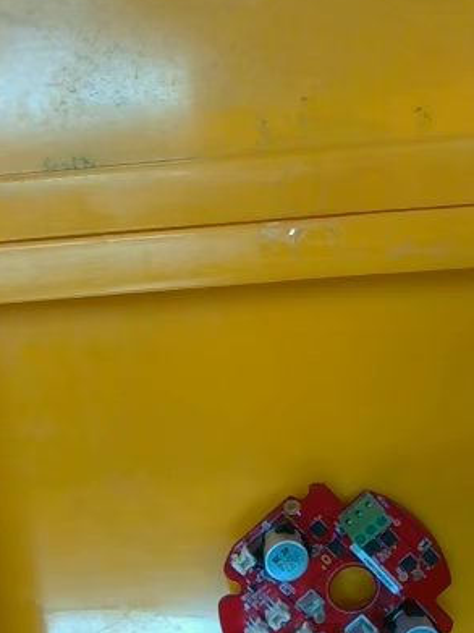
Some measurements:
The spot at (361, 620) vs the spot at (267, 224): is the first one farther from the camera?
Yes.
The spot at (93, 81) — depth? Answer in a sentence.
As far as I can tell, the spot at (93, 81) is 219 mm from the camera.
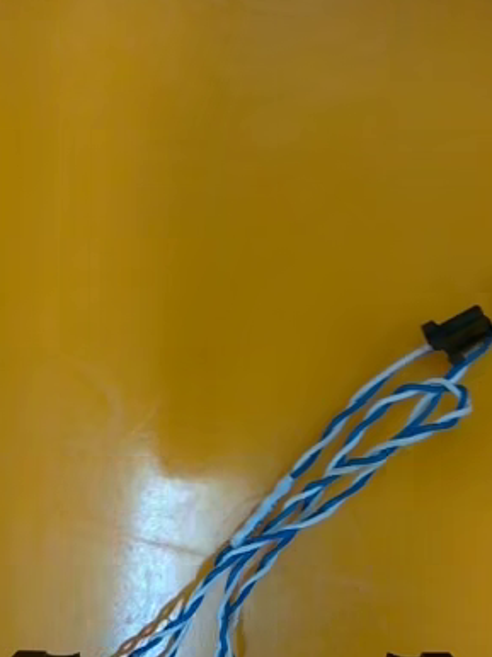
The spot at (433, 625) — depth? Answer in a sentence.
As far as I can tell, the spot at (433, 625) is 144 mm from the camera.
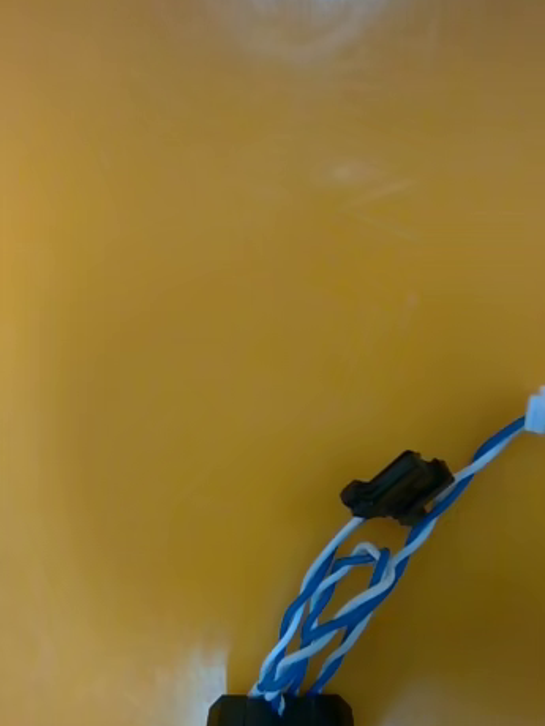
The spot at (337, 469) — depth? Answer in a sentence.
As far as I can tell, the spot at (337, 469) is 87 mm from the camera.
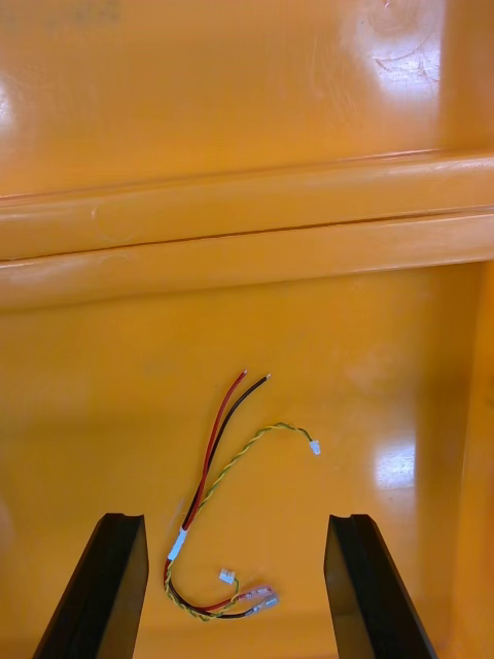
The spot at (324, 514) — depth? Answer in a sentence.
As far as I can tell, the spot at (324, 514) is 233 mm from the camera.
